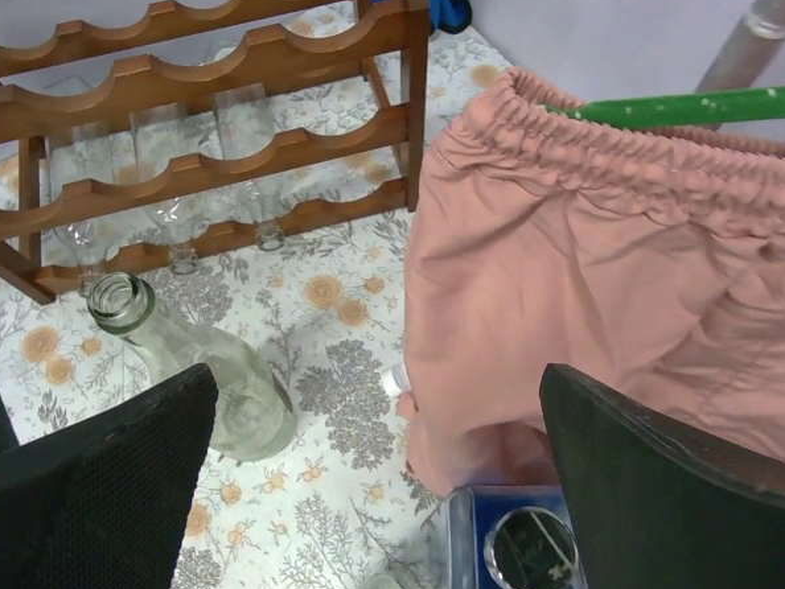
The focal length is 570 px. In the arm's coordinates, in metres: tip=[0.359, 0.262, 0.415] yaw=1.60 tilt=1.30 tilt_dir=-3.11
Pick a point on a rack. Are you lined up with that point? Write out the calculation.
Rack: pixel (290, 61)
Where the gripper would land, going straight down: (399, 511)
Error right in the picture ≈ -0.074 m
Error up in the picture ≈ 0.298 m
Picture right, in the arm's axes = (cos(yaw), sin(yaw)) = (cos(1.60), sin(1.60)) = (-0.029, 1.000)
Picture up, in the arm's axes = (-sin(yaw), cos(yaw)) = (-1.000, -0.029)
Move = error right × picture right + error up × picture up = -0.074 × (-0.029, 1.000) + 0.298 × (-1.000, -0.029) = (-0.296, -0.083) m
New position = tip + move = (0.359, 0.262) + (-0.296, -0.083) = (0.063, 0.179) m
Distance to move = √((-0.296)² + (-0.083)²) = 0.307 m
Lined up (within 0.02 m)? 0.307 ≥ 0.02, so no
